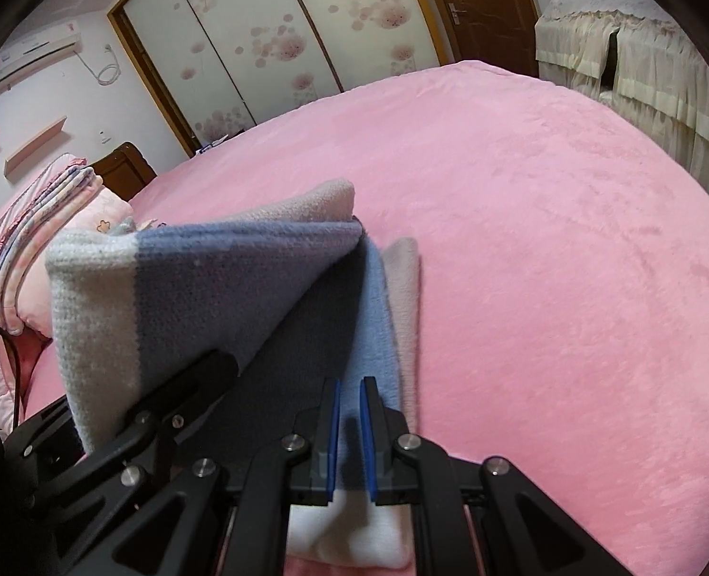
Prompt: how far away is point x=320, y=84 from point x=283, y=72
I need it in centimetres. No need to be exact.
Response: 26 cm

Prompt: Which of these two is further from the camera: point x=277, y=387, point x=283, y=72?
Response: point x=283, y=72

Prompt: Can you tell how much farther the camera is from point x=320, y=84 than from point x=214, y=186? I need it in centimetres. No need to be exact.
Response: 89 cm

Prompt: Which has the lower depth value, point x=201, y=464 or point x=398, y=322?
Response: point x=201, y=464

